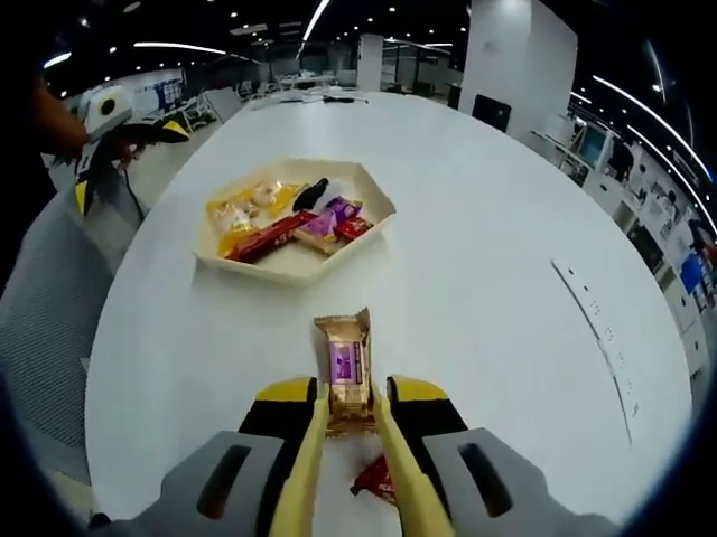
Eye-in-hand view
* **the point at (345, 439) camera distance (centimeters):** 12.4
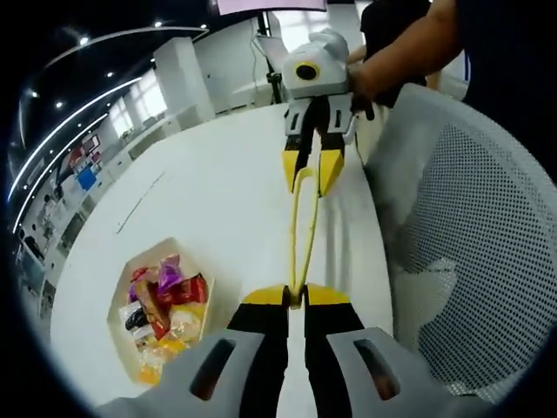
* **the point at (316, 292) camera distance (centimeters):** 9.6
